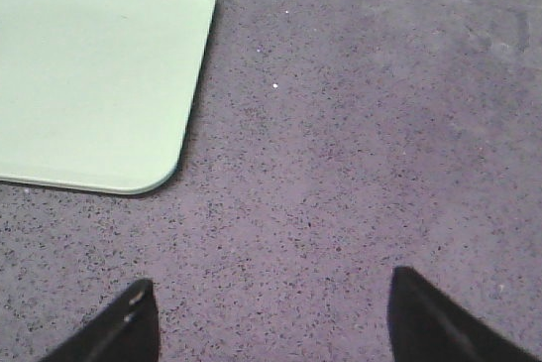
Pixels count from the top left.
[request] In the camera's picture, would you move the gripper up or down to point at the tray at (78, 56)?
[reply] up
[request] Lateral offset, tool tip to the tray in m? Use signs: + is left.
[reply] 0.171
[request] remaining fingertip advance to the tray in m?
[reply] 0.339
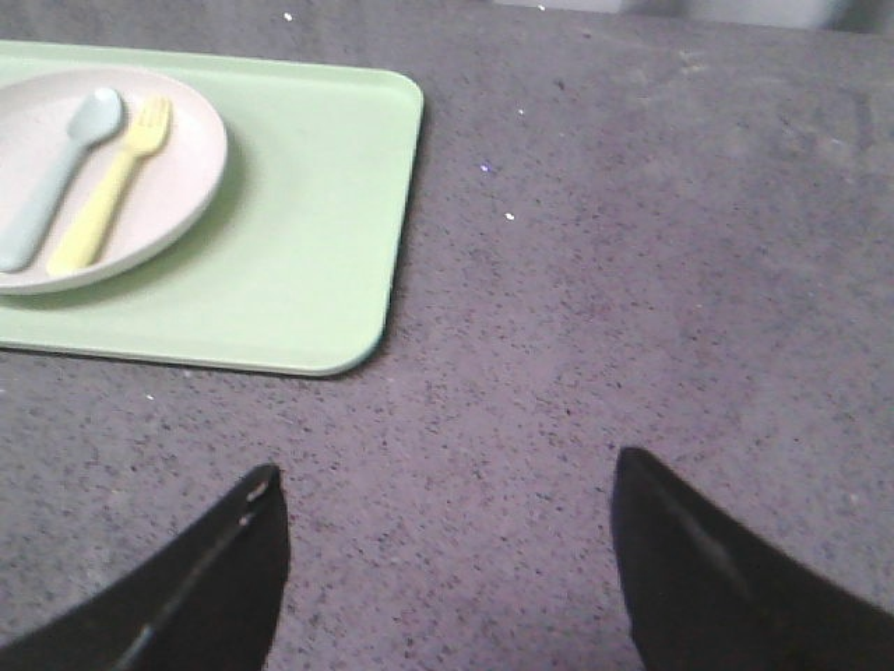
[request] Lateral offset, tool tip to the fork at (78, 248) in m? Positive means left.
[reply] 0.218
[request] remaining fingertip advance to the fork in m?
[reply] 0.296
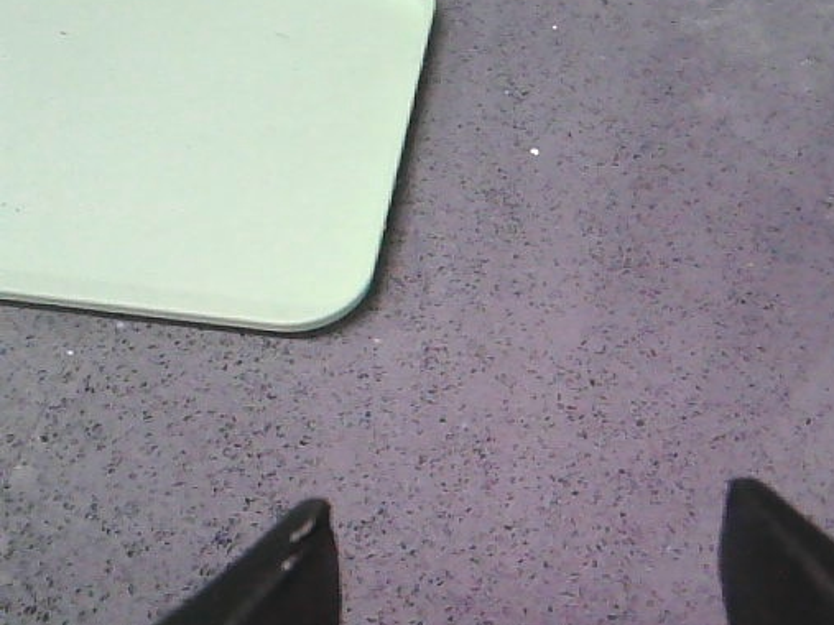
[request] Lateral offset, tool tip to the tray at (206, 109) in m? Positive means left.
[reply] 0.168
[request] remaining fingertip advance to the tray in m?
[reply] 0.334
